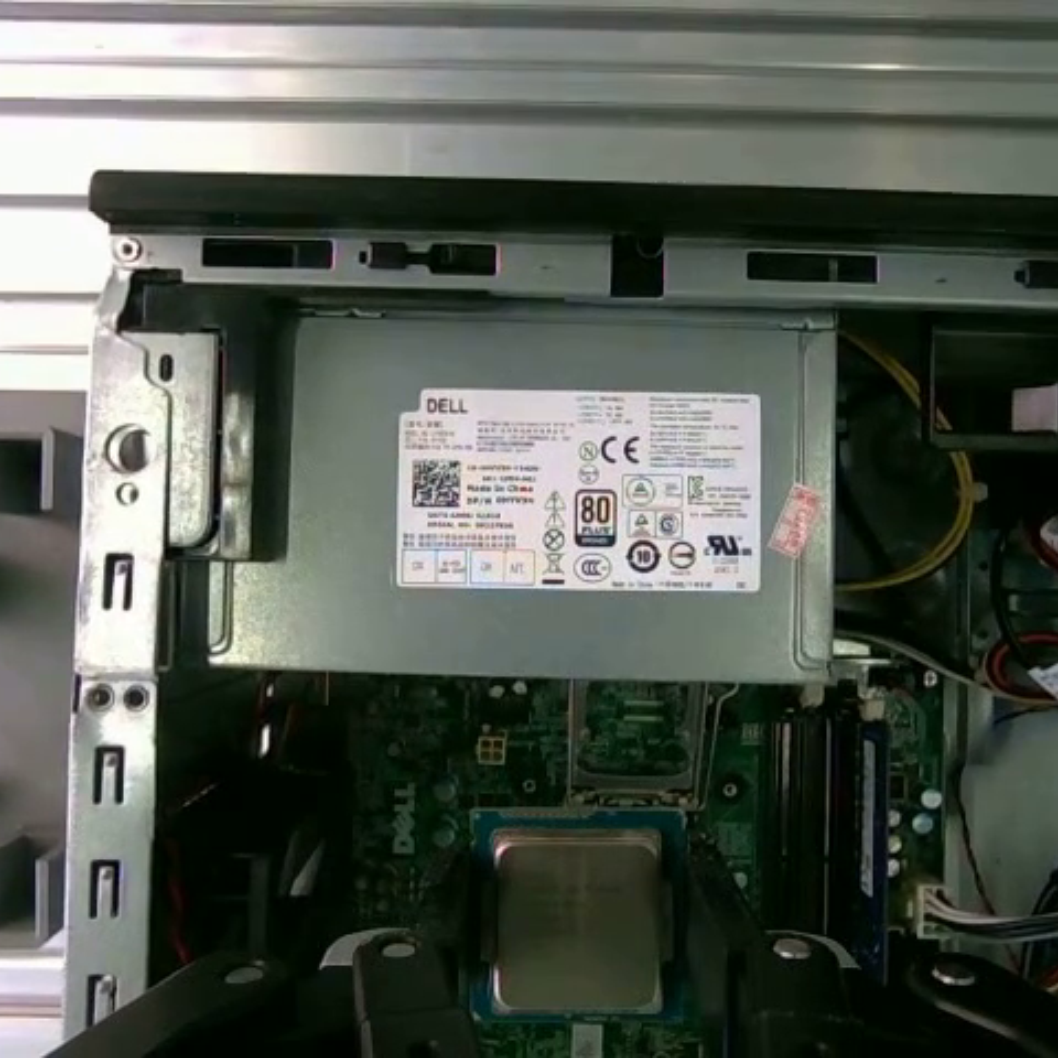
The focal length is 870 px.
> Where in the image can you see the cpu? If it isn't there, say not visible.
(x=578, y=922)
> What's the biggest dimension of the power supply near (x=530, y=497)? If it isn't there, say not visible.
around 11.5 cm
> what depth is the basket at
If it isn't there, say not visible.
not visible
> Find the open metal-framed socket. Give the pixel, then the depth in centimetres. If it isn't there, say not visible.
(x=629, y=748), 32.6 cm
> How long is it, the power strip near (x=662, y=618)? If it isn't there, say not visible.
not visible
